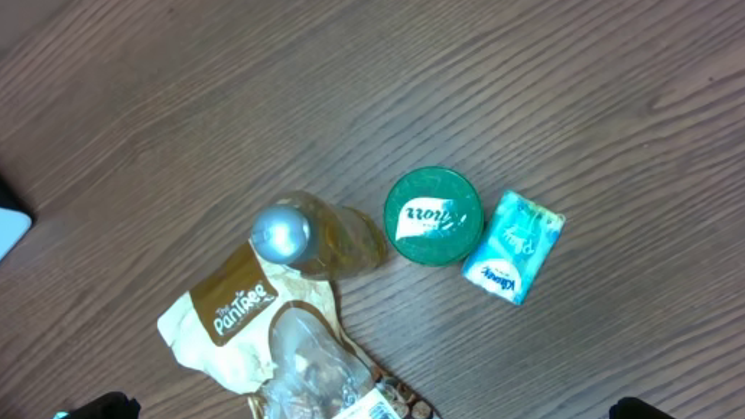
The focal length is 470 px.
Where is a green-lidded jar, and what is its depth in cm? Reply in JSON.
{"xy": [435, 216], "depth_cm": 29.9}
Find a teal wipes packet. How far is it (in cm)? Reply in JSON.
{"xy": [501, 266], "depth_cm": 35.2}
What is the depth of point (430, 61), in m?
0.390
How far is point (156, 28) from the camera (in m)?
0.437
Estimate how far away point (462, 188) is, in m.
0.298
